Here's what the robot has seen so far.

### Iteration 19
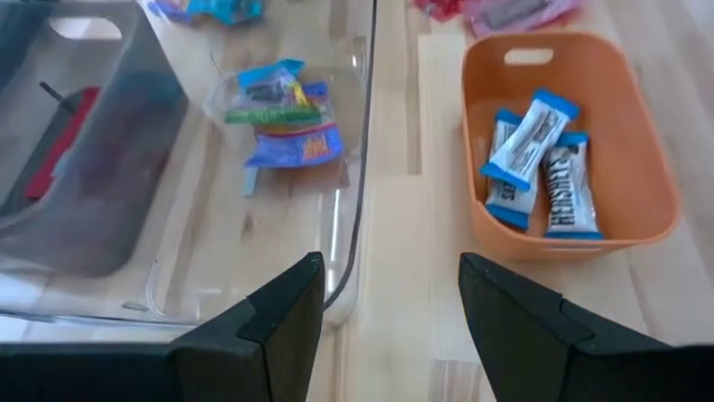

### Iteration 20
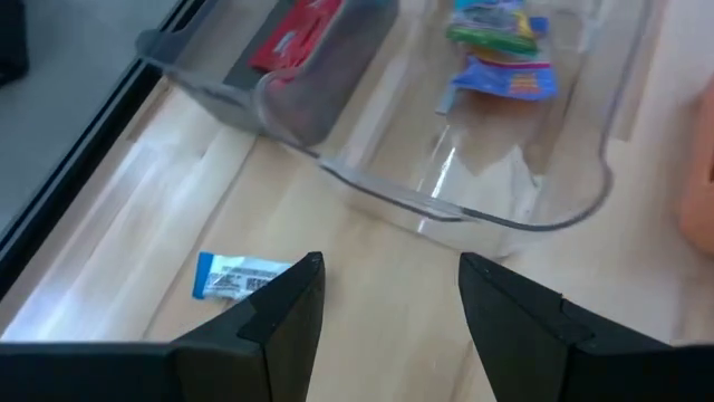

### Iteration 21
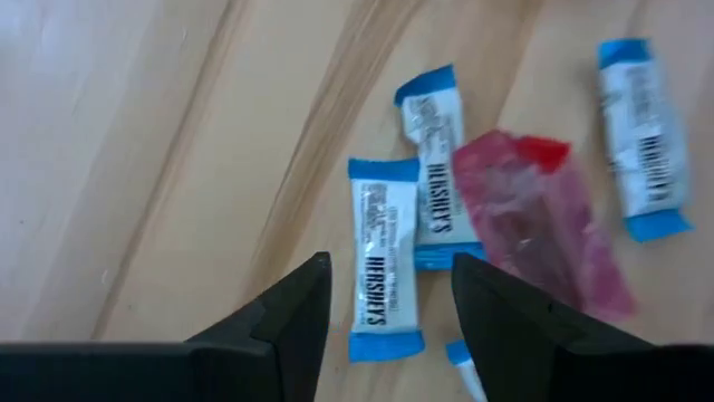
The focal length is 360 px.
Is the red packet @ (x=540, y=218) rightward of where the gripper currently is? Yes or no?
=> yes
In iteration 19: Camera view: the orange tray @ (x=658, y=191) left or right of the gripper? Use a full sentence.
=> With the gripper as reference, the orange tray @ (x=658, y=191) sits to the right.
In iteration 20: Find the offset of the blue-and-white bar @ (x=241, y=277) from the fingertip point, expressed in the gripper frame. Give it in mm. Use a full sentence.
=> Measured from the fingertips in the gripper frame, the blue-and-white bar @ (x=241, y=277) lies 93mm left, 78mm down and 121mm forward.
